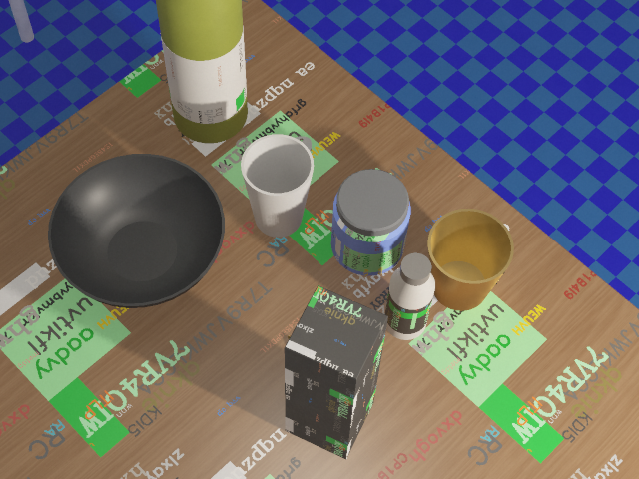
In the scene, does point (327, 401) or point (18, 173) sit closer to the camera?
point (327, 401)

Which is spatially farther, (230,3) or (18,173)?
(18,173)

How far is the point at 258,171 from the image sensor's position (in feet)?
4.165

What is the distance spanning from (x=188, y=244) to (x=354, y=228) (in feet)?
0.664

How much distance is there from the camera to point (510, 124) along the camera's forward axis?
2.363 meters

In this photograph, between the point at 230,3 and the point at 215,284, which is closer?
the point at 230,3

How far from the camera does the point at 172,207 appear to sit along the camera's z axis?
1303 mm

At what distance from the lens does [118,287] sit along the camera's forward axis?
1.259m

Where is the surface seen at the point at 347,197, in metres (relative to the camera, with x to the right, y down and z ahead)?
(0.029, -0.044, 1.209)

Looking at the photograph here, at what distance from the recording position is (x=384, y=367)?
1228 millimetres

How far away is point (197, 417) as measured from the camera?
1197 millimetres

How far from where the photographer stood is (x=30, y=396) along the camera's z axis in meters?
1.204

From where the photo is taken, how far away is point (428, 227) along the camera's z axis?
1.312 metres

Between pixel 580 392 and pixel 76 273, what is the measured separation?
545mm

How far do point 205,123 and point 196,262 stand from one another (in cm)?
16.8

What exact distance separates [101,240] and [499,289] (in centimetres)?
44.0

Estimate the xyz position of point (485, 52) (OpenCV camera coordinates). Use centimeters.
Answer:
(34.9, -39.3, 245.1)
